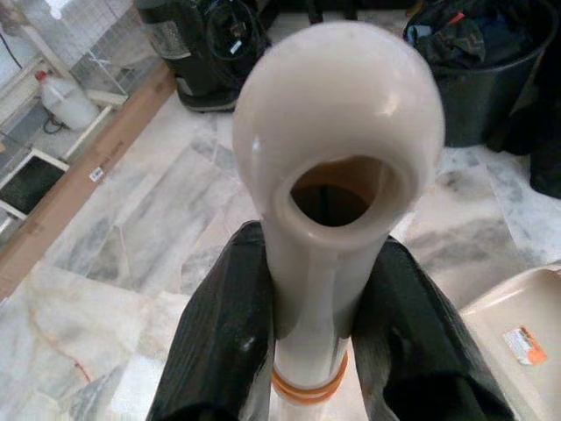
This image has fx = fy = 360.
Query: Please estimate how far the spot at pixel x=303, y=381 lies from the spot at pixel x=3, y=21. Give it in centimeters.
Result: 163.8 centimeters.
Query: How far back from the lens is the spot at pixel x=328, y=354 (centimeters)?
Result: 9.0 centimeters.
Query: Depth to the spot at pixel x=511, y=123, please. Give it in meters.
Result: 0.891 meters.
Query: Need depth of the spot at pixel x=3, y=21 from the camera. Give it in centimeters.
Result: 122.1 centimeters.
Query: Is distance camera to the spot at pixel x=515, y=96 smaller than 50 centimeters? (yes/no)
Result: No.
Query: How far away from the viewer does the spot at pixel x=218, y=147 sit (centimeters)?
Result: 118.8 centimeters.
